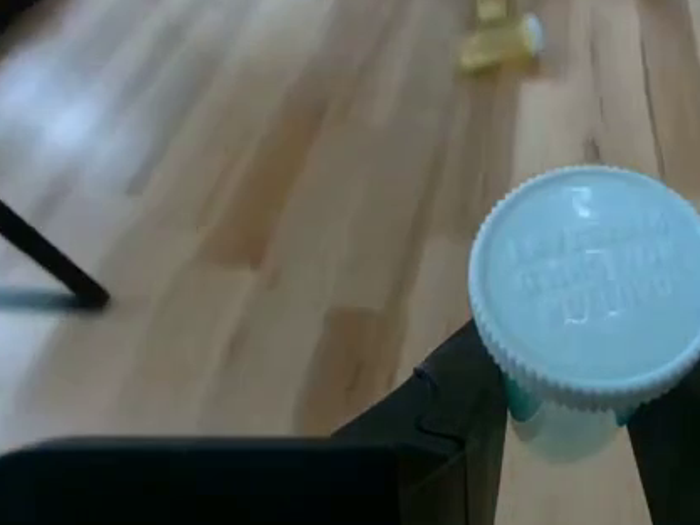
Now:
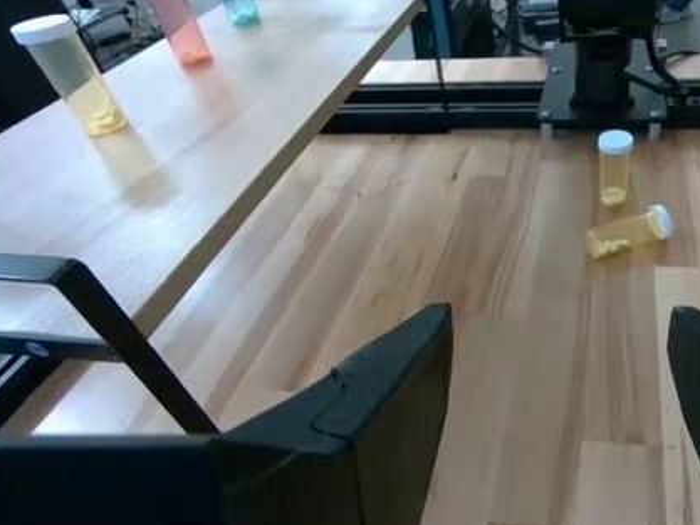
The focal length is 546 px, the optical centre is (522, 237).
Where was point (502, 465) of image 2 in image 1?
[348, 257]
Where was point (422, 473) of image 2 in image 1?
on the gripper
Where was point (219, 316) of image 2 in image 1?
[48, 122]
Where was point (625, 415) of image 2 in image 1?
[473, 213]
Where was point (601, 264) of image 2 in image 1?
[471, 78]
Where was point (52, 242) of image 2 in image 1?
out of view
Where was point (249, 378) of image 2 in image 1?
[84, 183]
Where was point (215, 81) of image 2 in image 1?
out of view
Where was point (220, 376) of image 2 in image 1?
[51, 181]
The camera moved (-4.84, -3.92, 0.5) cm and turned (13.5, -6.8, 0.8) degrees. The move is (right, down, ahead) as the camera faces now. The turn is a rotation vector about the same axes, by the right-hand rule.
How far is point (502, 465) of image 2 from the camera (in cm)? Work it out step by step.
Match in image 1: (348, 257)
Lens distortion: small
Corrected for the turn = (348, 257) rotated by (-13.5, 6.8, -0.8) degrees = (413, 389)
Parallax in x = 413 − 502 = -89 px
Pixels from centre = 413 − 522 = -109 px
Depth = (focal length × move right − pixels from centre × move ahead) ÷ parallax = (546 × (-4.84) − (-109) × 0.5) ÷ (-89) = (-2642.64 − (-54.5)) ÷ (-89) = -2588.14 ÷ (-89) = 29.1 cm
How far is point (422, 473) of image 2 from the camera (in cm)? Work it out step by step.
Match in image 1: it moves with the camera, so can't triangulate
Depth by eye ≈ 8.3 cm
